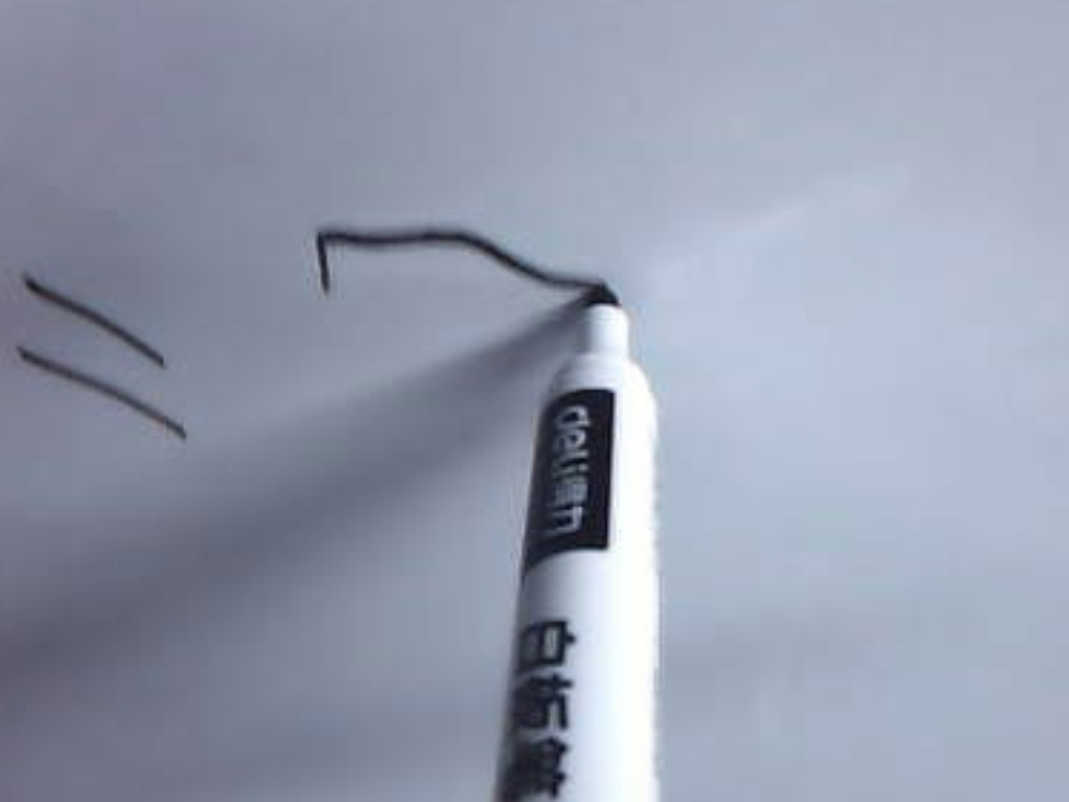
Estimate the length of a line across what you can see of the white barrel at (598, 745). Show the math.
Actual span ≈ 1.4 cm
Endpoints: (506, 734), (654, 752)
Span in pixels = √((654 − 506)² + (752 − 734)²) = 149 px
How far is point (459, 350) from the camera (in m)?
0.195
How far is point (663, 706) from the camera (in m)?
0.221
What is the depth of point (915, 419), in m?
0.182
